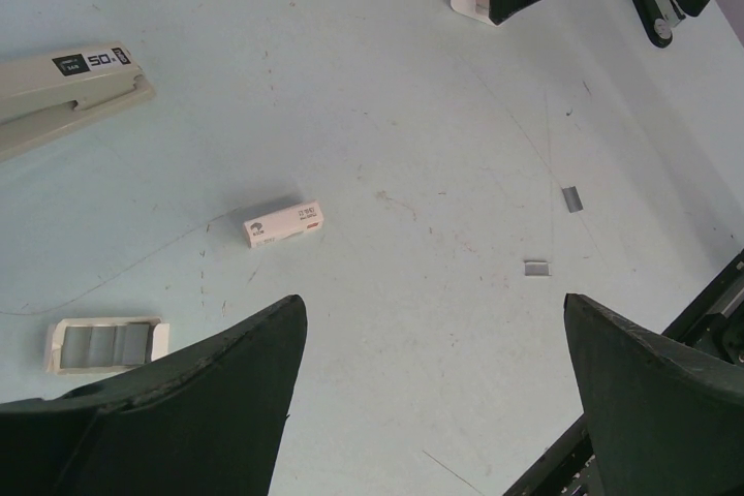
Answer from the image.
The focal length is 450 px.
- the stapler at (x=70, y=87) approach depth from the jaw tips (cm): 18
- L/R of the stapler at (x=70, y=87) w.r.t. gripper: left
